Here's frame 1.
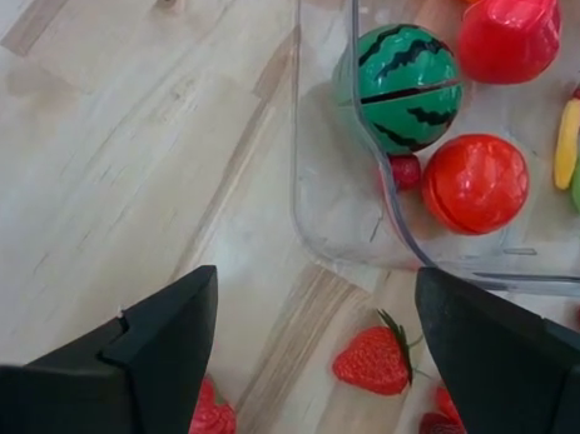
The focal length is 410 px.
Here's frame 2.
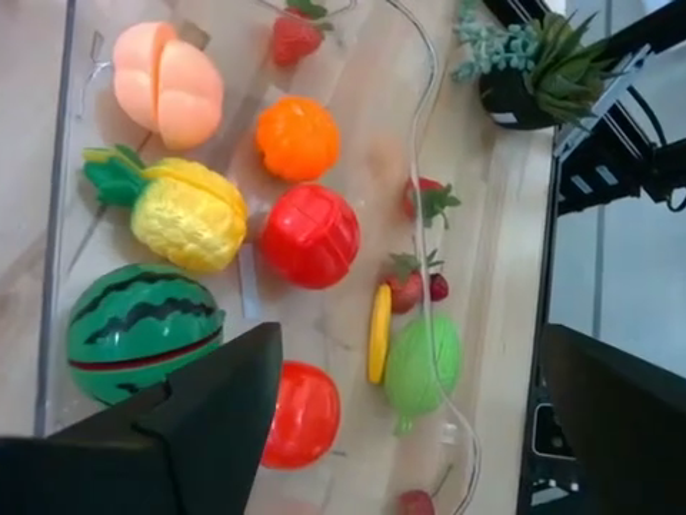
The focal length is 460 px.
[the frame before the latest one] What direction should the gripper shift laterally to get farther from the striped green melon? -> left
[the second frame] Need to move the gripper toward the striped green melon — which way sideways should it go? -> left
